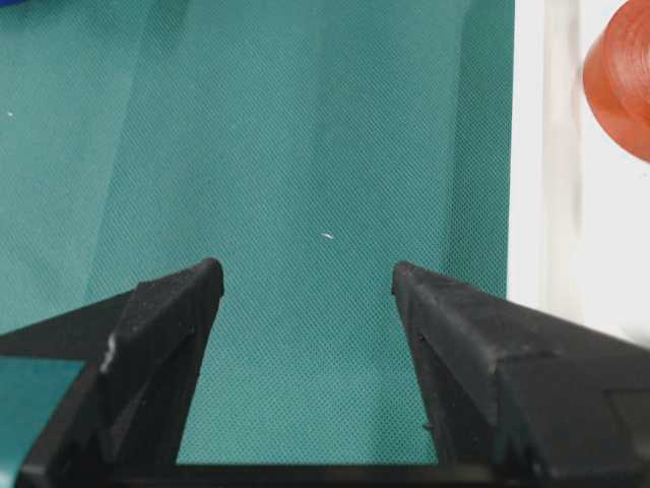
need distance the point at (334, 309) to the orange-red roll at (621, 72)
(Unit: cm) I get 14 cm.
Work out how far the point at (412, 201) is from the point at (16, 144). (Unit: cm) Around 15 cm.
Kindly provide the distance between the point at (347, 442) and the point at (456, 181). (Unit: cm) Estimated: 11 cm.
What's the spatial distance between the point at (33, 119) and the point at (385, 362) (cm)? approx 16 cm
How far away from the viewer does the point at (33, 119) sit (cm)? 26 cm or so.
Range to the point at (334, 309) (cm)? 24 cm or so.
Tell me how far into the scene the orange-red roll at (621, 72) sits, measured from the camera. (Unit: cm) It's about 25 cm away.
